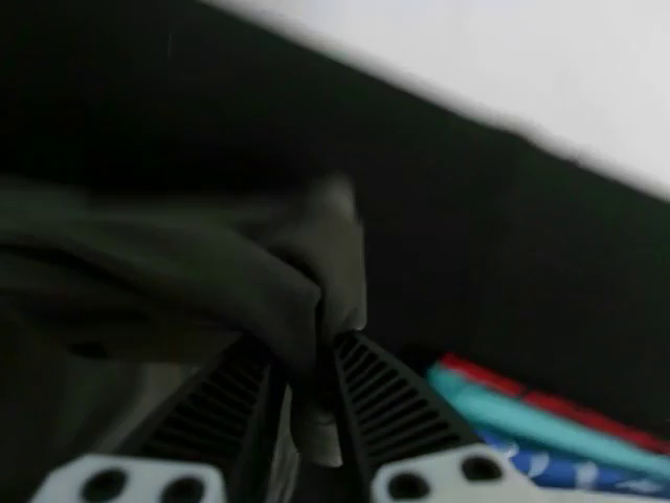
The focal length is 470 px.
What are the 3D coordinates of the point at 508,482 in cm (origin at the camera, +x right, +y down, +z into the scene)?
(2.7, 3.6, 7.3)

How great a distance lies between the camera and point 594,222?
0.987ft

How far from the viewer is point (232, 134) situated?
0.897 ft

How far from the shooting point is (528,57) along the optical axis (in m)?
0.309

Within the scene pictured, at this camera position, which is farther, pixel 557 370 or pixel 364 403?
pixel 557 370

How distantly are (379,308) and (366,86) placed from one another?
141mm

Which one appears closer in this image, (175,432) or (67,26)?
(175,432)

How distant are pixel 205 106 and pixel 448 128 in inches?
5.89

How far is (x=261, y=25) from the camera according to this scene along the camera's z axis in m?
0.297

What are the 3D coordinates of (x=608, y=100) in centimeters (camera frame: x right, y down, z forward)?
(18.4, -9.5, 31.5)

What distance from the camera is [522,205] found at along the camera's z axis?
295 millimetres

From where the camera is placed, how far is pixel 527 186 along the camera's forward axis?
0.300m

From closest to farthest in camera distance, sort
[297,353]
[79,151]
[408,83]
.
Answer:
[297,353] < [79,151] < [408,83]

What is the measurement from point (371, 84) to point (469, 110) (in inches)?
2.62

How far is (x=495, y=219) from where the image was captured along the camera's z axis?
28.8cm

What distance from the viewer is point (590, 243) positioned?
0.970 feet

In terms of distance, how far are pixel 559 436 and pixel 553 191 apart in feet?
0.512

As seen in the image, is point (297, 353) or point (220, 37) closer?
point (297, 353)

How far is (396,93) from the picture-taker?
0.303 metres

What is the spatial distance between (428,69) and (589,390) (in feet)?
0.702

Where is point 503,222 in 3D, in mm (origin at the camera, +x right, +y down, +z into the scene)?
(105, -13, 289)

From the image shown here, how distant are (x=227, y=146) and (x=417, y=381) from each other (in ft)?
0.673

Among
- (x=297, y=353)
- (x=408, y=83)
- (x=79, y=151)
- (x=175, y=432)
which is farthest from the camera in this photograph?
(x=408, y=83)
